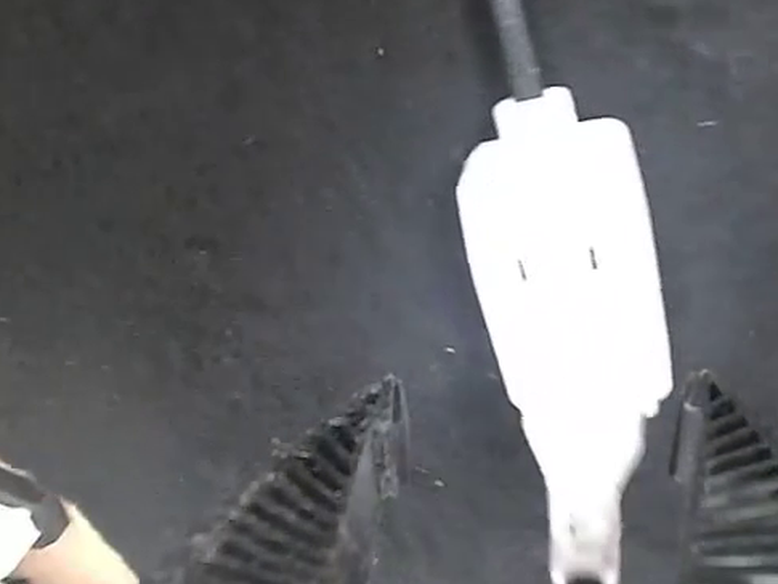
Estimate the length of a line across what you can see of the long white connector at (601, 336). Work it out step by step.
Real size ≈ 3.1 cm
Endpoints: (496, 356), (664, 325)
Size in pixels = √((664 − 496)² + (356 − 325)²) = 171 px
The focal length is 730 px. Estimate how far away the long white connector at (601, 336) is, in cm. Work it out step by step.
Depth = focal length × real size / size in pixels = 730 × 3.1 / 171 = 13.2 cm
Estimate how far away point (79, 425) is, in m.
0.17
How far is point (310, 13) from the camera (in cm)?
12.2
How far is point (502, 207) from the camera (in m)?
0.12
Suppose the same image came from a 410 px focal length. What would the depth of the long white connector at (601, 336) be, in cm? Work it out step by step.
Depth = focal length × real size / size in pixels = 410 × 3.1 / 171 = 7.4 cm
